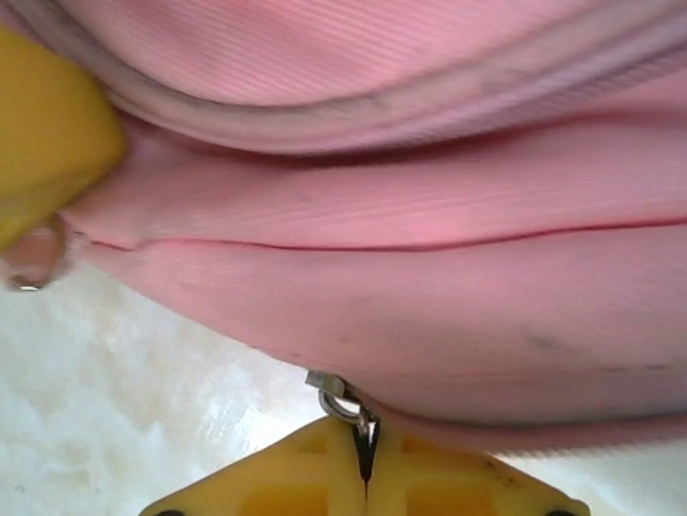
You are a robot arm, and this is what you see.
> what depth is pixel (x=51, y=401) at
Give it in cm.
19.1
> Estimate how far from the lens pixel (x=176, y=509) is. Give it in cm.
6.7
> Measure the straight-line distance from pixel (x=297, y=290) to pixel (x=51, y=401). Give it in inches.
5.7
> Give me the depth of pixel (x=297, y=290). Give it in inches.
3.4
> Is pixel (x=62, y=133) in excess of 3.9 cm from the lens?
yep
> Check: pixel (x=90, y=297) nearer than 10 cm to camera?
nope
